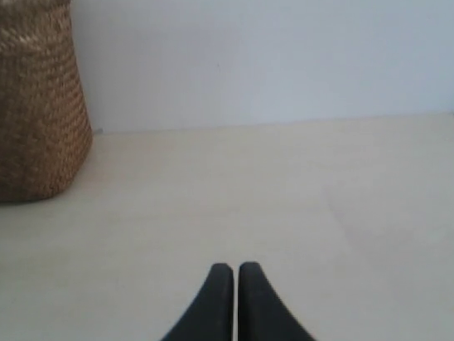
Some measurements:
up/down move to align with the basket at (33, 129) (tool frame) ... Down 3.7 cm
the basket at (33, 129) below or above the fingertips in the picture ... Above
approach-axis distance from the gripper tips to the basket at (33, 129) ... 37.1 cm
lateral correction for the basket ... Left
